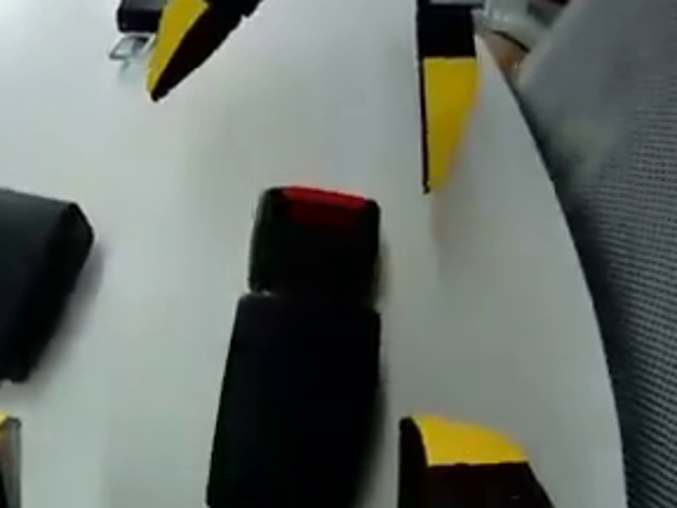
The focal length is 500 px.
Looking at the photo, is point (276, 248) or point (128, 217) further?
point (128, 217)

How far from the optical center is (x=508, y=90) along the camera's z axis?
0.310m

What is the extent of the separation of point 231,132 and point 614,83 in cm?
22.1

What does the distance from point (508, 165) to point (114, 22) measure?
27.7cm

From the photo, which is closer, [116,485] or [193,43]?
[116,485]

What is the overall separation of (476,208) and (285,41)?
163mm

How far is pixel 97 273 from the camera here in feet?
0.632

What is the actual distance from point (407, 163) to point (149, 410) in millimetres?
172

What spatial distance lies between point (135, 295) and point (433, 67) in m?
0.150

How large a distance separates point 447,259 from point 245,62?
169 mm

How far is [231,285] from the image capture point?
202mm

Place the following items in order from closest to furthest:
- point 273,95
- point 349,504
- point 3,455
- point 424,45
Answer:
point 3,455
point 349,504
point 424,45
point 273,95

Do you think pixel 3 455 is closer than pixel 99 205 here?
Yes

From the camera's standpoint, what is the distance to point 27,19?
28.7 centimetres

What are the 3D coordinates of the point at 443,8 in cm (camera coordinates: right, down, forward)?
(4.6, -9.2, 17.6)

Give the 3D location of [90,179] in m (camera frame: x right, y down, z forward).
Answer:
(-0.119, -0.035, 0.217)

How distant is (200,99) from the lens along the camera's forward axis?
25.9 cm

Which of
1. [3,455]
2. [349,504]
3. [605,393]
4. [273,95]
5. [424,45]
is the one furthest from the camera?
[273,95]

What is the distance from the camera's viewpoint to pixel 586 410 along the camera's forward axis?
19.6cm

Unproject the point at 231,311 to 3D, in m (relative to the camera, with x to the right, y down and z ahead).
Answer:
(-0.042, 0.023, 0.195)

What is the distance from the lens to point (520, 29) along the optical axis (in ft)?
2.167

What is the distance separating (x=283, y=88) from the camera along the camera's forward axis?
10.77 inches

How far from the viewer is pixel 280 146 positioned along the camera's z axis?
0.248 m
